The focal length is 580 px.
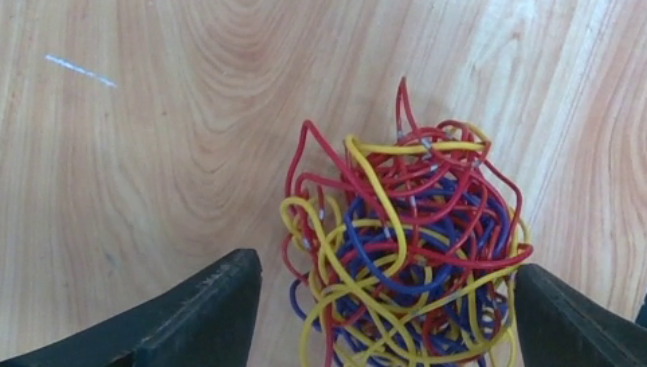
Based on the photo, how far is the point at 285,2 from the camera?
18.9 centimetres

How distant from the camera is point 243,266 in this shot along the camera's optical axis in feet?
0.46

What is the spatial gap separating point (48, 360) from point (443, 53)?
149 mm

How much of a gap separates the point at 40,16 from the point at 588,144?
0.18 metres

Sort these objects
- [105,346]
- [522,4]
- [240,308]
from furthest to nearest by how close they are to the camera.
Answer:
[522,4]
[240,308]
[105,346]

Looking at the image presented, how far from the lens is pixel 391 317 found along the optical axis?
15.3cm

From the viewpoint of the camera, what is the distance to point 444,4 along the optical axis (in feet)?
0.61

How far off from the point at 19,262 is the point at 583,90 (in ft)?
0.66

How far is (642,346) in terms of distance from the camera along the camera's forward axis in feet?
0.28

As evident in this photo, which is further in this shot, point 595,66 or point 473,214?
point 595,66

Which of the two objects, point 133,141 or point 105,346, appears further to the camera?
point 133,141

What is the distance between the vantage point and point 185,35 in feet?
0.63

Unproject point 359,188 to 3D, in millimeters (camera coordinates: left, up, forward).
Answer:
(-10, -2, 159)

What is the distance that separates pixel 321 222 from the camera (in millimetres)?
167

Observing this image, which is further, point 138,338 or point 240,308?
point 240,308

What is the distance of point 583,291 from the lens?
0.20 metres

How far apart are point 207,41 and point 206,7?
0.41 inches

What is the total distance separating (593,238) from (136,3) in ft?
0.57

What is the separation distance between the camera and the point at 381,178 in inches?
6.20

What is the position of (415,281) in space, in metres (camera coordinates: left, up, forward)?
(-0.025, -0.027, 0.155)

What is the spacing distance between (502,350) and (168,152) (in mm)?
138

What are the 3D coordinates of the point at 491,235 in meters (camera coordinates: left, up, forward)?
(-0.047, -0.014, 0.156)

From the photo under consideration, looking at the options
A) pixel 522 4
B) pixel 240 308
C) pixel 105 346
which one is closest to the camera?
pixel 105 346
